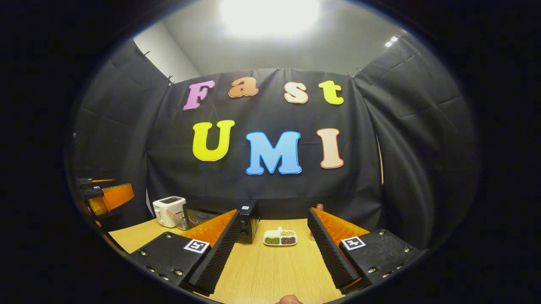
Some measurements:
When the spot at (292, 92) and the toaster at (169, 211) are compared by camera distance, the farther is the spot at (292, 92).
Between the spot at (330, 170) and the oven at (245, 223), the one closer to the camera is the oven at (245, 223).
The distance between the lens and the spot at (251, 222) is 48.1cm.
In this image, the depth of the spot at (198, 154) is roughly 83.7cm.
